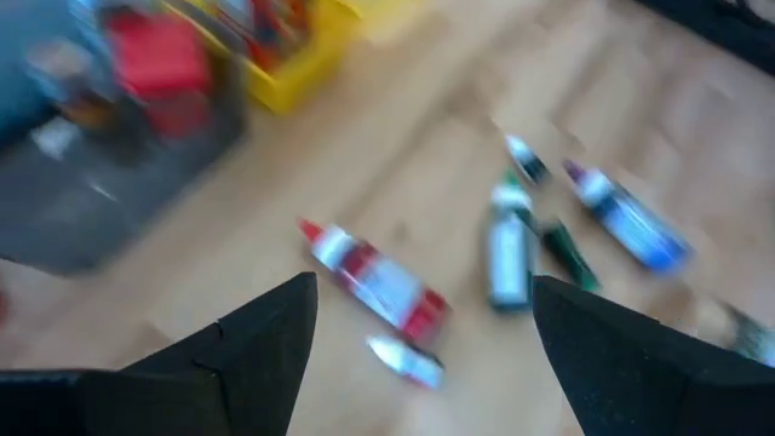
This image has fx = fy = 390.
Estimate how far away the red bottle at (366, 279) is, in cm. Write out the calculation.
Actual span ≈ 3.3 cm
Edges: (354, 295), (386, 256)
Apparent span = √((386 - 354)² + (295 - 256)²) = 50 px
Distance = focal length · actual span / apparent span = 390 · 3.3 / 50 = 25.7 cm
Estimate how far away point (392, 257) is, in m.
0.302
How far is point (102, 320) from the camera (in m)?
0.252
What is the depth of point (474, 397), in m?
0.267
